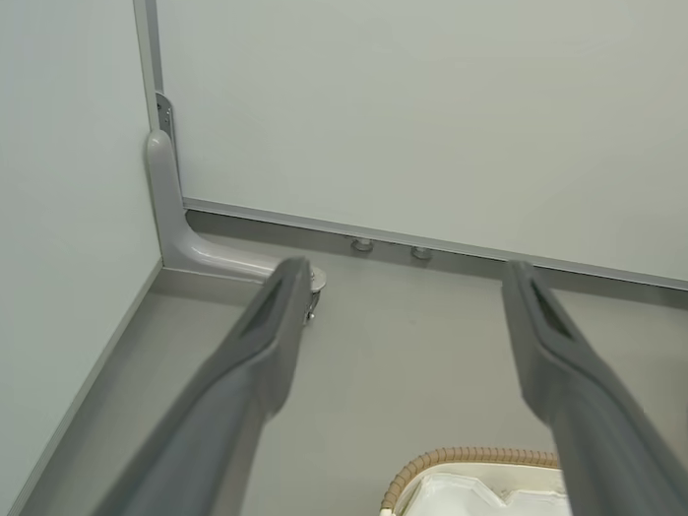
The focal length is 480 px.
[request] How far is the spot at pixel (205, 38) from where the picture was taken? Use a full sentence.
[reply] The camera is separated from the spot at pixel (205, 38) by 58.2 cm.
[request] Between the spot at pixel (575, 101) and the spot at pixel (72, 1), what's the distance? Use a full sentence.
[reply] The distance separating the spot at pixel (575, 101) and the spot at pixel (72, 1) is roughly 54.5 cm.
[request] Which is more close to camera, the spot at pixel (0, 370) or the spot at pixel (628, 24)? Use a full sentence.
[reply] Between the spot at pixel (0, 370) and the spot at pixel (628, 24), the one more in the foreground is the spot at pixel (0, 370).
